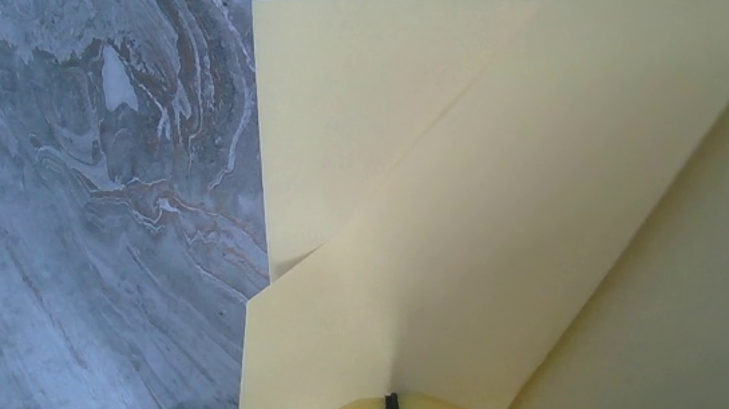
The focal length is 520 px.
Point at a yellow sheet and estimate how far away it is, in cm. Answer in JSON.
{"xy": [450, 286], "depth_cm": 8.0}
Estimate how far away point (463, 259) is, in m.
0.077
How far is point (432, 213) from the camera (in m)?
0.079
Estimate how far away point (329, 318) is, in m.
0.103
